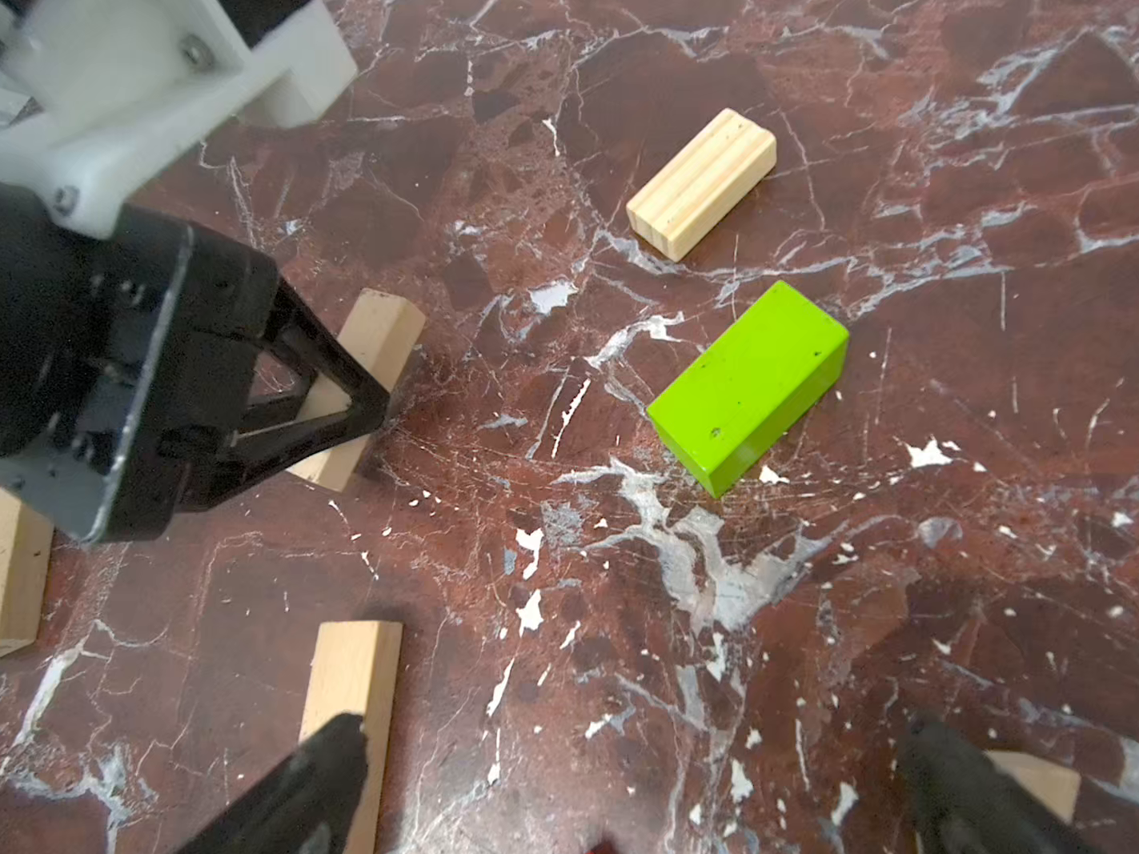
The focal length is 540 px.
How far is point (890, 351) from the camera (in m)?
0.192
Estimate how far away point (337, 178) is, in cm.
30.7
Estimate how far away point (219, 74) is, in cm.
13.9
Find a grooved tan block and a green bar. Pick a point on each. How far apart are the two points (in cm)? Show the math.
Grooved tan block: at (693, 192), depth ≈ 21.9 cm
Green bar: at (768, 369), depth ≈ 16.9 cm
Difference across the image ≈ 7.5 cm
Depth difference = 21.9 - 16.9 = 5.0 cm
Total distance = √(difference across the image² + depth difference²) = √(7.5² + 5.0²) = 9.0 cm
